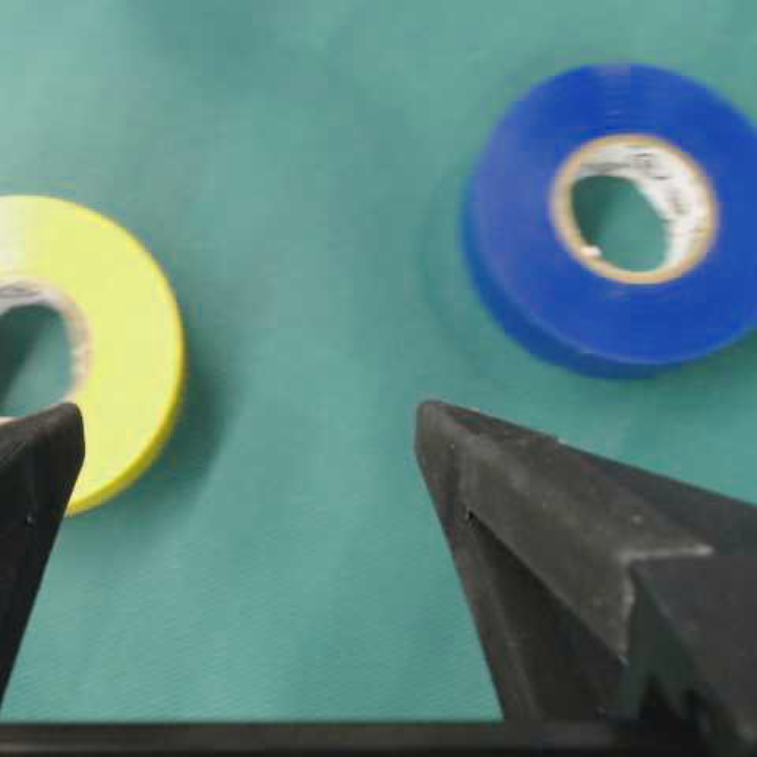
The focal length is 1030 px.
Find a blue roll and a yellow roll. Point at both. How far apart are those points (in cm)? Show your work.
Blue roll: at (521, 268), depth: about 22.9 cm
Yellow roll: at (128, 331), depth: about 22.6 cm
Gap in the image plane: about 8.8 cm
Depth gap = 22.9 - 22.6 = 0.3 cm
Straight-line distance = sqrt(gap in the image plane^2 + depth gap^2) = sqrt(8.8^2 + 0.3^2) = 8.8 cm
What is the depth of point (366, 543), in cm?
23.7
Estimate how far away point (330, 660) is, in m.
0.23
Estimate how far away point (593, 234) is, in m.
0.25
